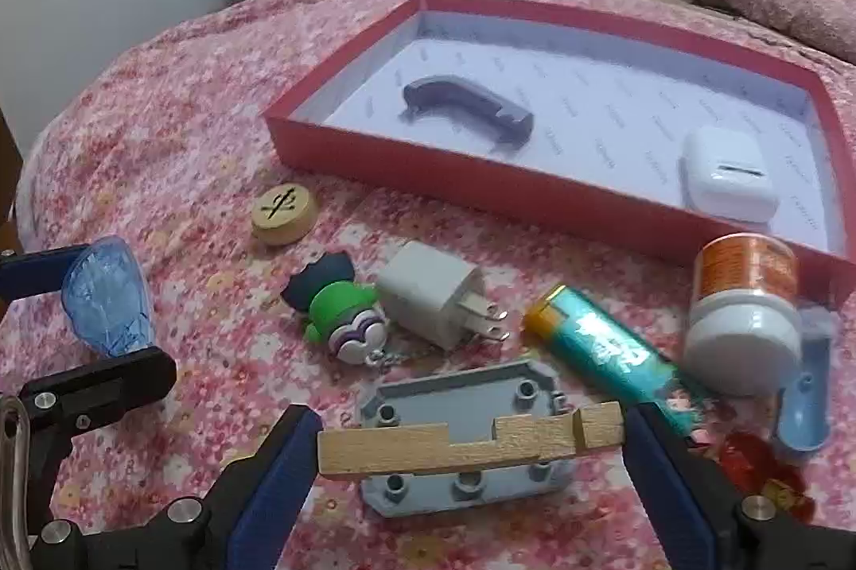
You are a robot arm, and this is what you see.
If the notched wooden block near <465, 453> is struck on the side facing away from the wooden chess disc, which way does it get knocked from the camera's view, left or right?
left
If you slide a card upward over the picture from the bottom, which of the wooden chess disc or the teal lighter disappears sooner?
the teal lighter
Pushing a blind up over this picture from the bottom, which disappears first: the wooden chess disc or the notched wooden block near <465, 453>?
the notched wooden block
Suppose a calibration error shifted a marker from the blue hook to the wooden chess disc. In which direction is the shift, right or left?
left
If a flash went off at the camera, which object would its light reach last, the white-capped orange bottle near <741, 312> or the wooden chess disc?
the wooden chess disc
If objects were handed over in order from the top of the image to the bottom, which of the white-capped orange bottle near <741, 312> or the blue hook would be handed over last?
the blue hook
